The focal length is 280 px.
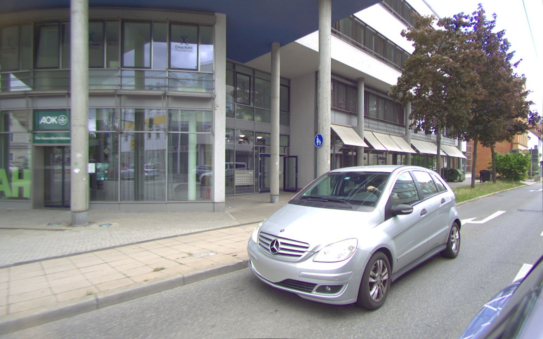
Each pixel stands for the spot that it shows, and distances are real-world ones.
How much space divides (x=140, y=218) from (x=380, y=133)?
16.8 m

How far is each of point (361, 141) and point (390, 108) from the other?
31.2 ft

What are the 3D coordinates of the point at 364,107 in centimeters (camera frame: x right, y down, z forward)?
(612, -355, 1771)

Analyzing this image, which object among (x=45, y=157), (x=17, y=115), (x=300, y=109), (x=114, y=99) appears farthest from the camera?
(x=300, y=109)

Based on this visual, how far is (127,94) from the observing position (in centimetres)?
993

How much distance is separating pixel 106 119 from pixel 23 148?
3.99 metres

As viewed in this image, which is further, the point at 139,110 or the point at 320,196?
the point at 139,110

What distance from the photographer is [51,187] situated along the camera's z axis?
12.0 meters

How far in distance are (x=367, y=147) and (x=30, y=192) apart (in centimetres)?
1807

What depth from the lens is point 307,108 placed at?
17.0m

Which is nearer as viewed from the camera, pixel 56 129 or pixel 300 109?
pixel 56 129

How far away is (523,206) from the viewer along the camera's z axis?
36.9ft

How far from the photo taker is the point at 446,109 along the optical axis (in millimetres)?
13611

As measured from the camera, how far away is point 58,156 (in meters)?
24.6

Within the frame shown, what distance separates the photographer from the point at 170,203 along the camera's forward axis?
10.0 metres

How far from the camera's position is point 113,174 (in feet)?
34.6

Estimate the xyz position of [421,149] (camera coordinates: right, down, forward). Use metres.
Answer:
(12.28, -1.25, 22.43)

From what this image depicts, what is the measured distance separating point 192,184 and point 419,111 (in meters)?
11.7

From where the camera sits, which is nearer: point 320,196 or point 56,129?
point 320,196

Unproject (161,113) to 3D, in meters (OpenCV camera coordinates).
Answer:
(-3.98, -1.89, 10.52)

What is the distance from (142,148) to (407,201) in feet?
30.7

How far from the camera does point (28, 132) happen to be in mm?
10025

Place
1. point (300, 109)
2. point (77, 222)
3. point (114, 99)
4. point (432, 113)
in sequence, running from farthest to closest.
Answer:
point (300, 109) → point (432, 113) → point (114, 99) → point (77, 222)
